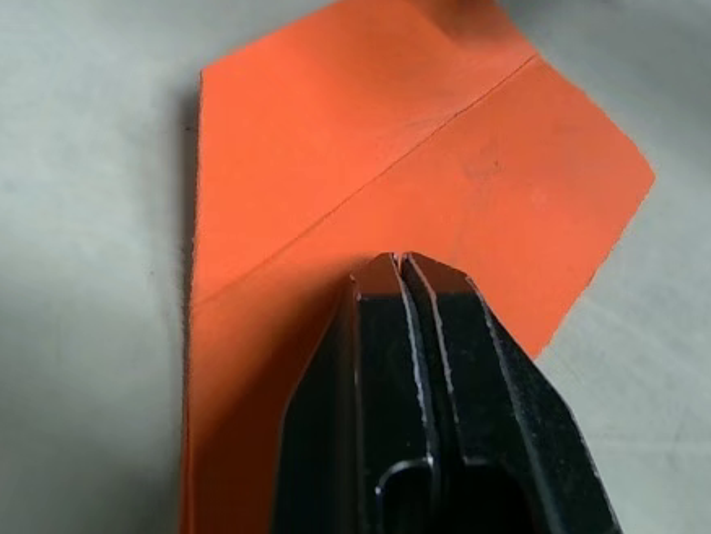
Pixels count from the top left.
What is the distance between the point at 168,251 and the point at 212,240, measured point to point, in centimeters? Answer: approx. 1.2 centimeters
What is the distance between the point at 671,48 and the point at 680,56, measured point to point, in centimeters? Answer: approx. 0.3 centimeters
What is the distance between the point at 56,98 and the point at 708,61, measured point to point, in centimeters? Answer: approx. 16.9 centimeters
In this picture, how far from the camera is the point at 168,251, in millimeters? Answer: approx. 95 millimeters
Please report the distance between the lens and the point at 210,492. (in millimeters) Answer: approx. 76 millimeters
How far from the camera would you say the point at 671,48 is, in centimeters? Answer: approx. 17.4 centimeters
